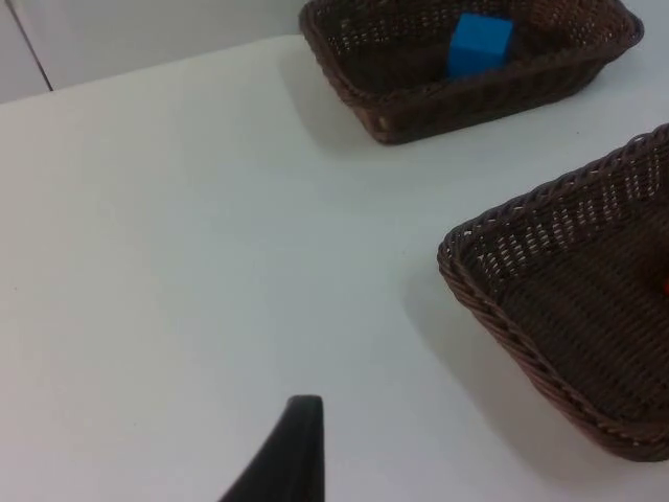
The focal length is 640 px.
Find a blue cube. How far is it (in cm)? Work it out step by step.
Location: (481, 45)
Opposite edges: (450, 44), (507, 54)
Apparent size = √((507 - 450)² + (54 - 44)²) = 58 px
Actual size ≈ 5.3 cm
Depth = focal length × actual size / apparent size = 640 × 5.3 / 58 = 58.5 cm
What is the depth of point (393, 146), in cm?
61.1
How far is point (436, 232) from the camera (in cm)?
53.6
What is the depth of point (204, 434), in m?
0.432
